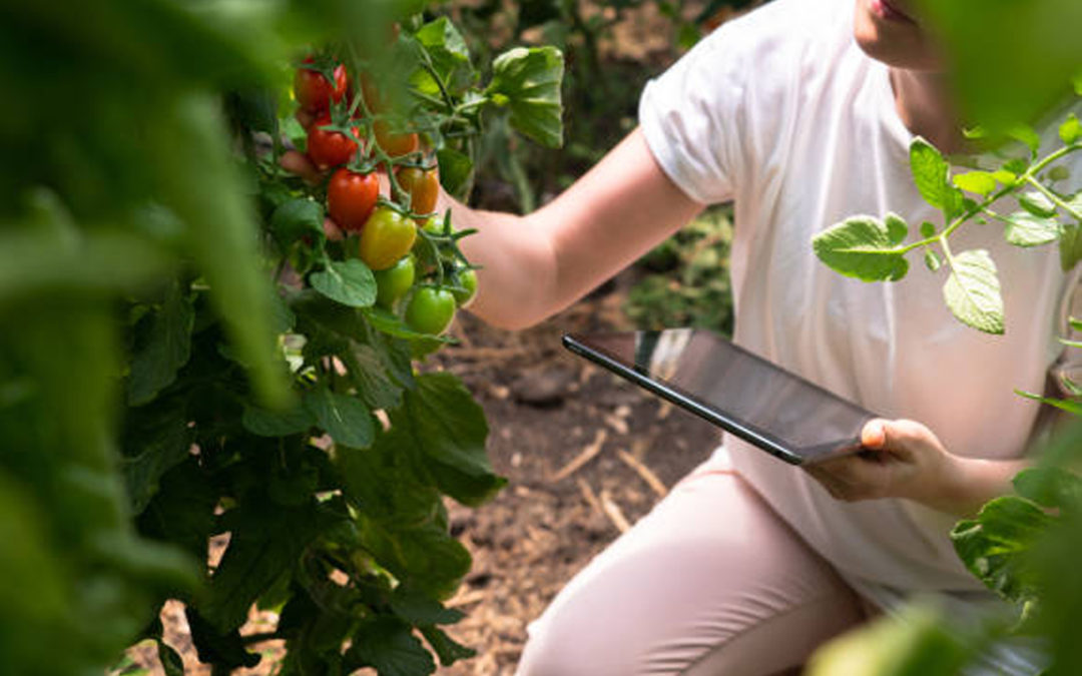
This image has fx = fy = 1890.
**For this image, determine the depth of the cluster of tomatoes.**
around 1.24 m

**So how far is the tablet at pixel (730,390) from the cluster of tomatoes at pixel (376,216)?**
around 0.47 m

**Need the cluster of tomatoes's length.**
around 0.20 m

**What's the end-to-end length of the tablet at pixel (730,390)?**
around 0.26 m

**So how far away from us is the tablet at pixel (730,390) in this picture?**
around 1.61 m

